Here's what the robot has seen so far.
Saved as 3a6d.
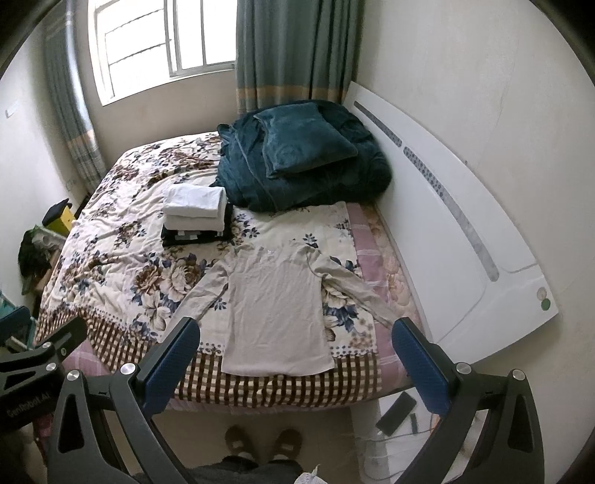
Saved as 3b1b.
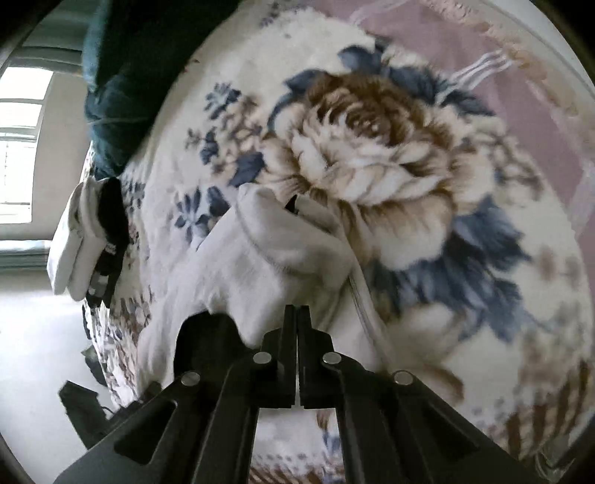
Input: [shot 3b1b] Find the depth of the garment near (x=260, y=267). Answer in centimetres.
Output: 15.5 centimetres.
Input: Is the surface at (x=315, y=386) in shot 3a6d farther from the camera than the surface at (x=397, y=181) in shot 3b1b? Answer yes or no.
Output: Yes.
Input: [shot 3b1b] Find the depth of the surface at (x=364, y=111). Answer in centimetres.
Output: 17.4 centimetres.
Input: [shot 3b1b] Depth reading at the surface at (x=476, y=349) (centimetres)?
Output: 12.5 centimetres.
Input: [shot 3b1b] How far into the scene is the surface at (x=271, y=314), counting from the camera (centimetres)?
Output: 15.1 centimetres.
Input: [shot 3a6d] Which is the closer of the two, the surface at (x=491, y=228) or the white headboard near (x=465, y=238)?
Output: The surface at (x=491, y=228).
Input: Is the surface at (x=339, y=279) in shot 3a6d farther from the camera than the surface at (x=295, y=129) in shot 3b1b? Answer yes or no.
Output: Yes.
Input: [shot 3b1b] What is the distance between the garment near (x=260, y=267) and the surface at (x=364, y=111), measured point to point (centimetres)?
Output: 16.6 centimetres.
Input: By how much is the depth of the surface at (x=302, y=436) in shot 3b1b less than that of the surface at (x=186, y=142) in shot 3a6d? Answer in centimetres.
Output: 120.4 centimetres.
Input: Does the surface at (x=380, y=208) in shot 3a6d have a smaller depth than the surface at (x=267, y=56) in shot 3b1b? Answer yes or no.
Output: No.
